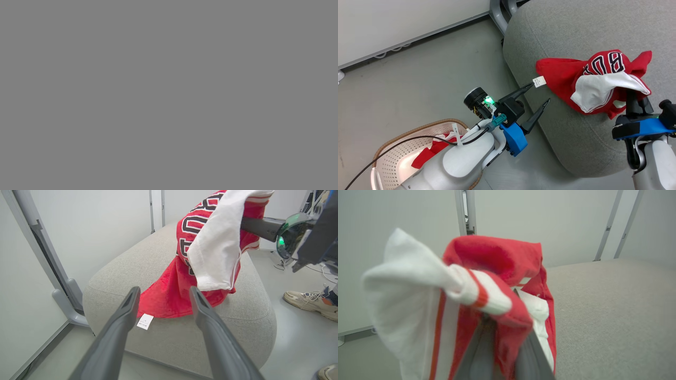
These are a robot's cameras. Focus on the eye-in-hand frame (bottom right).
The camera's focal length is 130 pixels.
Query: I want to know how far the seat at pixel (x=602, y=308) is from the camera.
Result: 292 mm or so.
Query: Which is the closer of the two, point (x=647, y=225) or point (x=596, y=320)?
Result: That's point (x=596, y=320).
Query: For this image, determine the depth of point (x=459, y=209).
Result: It's roughly 552 mm from the lens.
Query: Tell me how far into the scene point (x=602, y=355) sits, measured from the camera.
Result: I'd say 199 mm.
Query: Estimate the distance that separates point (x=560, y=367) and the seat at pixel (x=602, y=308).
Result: About 186 mm.
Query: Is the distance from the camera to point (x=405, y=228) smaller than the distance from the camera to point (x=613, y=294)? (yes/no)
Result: No
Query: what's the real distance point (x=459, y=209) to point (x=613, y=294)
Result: My estimate is 645 mm.
